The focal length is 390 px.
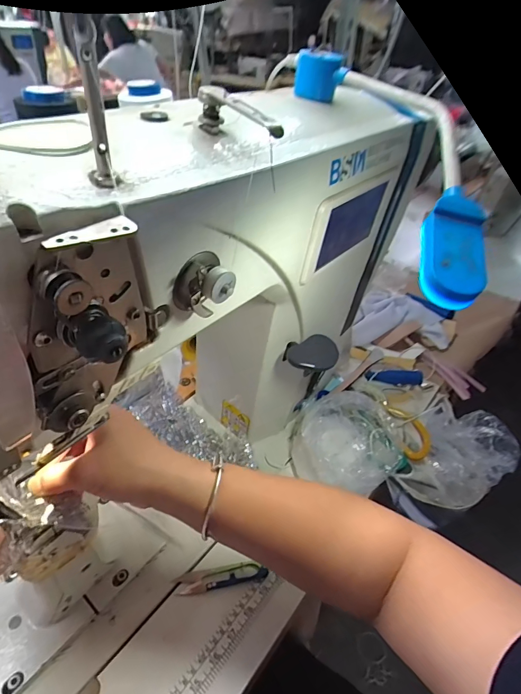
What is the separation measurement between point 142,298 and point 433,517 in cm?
56.6

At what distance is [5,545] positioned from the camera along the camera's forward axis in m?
0.27

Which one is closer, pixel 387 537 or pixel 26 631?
pixel 387 537

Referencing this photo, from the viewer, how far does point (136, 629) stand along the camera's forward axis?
39.9cm

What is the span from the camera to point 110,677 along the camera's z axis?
0.37m

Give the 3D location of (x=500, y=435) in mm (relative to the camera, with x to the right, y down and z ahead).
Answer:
(330, 122, 541)

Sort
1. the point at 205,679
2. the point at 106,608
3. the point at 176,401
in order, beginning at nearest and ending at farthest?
the point at 205,679, the point at 106,608, the point at 176,401

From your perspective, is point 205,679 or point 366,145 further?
point 205,679

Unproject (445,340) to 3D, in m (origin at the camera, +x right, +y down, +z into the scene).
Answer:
(0.377, -0.013, 0.802)

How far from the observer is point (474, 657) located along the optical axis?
0.23 m

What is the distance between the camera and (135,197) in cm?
19.0

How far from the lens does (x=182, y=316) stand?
0.839 ft

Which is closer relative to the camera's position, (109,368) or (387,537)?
(109,368)

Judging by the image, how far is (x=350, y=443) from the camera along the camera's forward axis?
1.804 ft

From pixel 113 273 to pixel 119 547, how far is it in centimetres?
36.9

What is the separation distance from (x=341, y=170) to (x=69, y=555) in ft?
1.26

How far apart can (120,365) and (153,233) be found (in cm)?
8.3

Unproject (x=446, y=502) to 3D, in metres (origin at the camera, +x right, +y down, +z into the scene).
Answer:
(0.263, 0.220, 0.556)

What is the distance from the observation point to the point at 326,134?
29.5cm

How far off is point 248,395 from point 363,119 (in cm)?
32.4

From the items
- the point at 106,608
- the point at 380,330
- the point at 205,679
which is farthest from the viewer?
the point at 380,330

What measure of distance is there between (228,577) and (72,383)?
330 mm

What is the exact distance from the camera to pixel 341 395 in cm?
53.8
